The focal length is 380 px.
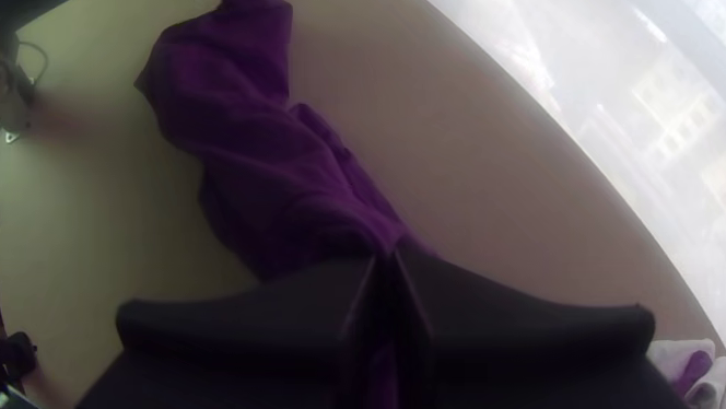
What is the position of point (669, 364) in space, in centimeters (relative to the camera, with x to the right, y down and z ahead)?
(32.4, 19.2, 27.9)

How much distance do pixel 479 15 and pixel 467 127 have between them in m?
0.47

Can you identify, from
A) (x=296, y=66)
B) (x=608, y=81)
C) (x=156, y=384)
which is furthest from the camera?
(x=608, y=81)

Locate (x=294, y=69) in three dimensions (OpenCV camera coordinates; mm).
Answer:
(-90, -172, 457)

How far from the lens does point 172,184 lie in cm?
36.9

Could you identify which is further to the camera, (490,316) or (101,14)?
(101,14)

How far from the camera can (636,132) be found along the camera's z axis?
557mm

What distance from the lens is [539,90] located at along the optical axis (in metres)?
0.71

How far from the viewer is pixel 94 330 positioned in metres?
0.29

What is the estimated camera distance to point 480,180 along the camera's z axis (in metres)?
0.42

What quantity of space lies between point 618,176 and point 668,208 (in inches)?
5.14

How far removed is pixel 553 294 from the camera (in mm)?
365

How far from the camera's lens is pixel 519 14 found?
0.66m

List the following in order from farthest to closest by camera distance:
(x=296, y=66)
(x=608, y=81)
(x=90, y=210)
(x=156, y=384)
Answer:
(x=608, y=81), (x=296, y=66), (x=90, y=210), (x=156, y=384)

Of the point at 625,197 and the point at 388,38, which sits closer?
the point at 388,38

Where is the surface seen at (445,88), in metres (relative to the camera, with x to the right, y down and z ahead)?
(0.109, -0.154, 0.474)

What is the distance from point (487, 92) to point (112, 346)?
1.794 ft

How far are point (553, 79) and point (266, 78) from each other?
582 millimetres

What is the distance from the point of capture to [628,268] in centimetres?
38.6

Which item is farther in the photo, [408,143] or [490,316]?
[408,143]

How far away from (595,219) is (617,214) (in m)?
0.04

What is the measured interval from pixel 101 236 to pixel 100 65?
0.897 ft

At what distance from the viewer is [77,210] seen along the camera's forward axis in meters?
0.34
